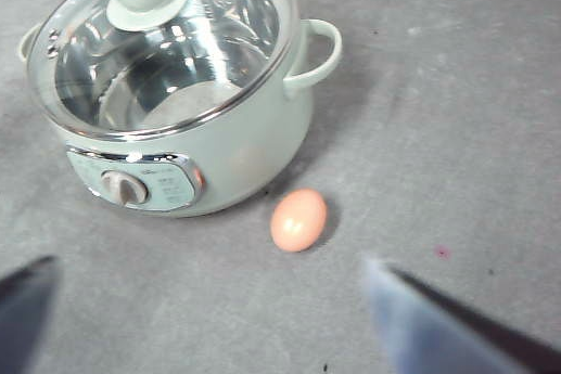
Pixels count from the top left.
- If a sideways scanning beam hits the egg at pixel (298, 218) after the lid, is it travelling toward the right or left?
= right
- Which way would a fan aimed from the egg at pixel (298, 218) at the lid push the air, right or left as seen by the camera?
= left
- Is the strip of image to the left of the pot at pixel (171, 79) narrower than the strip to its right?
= yes
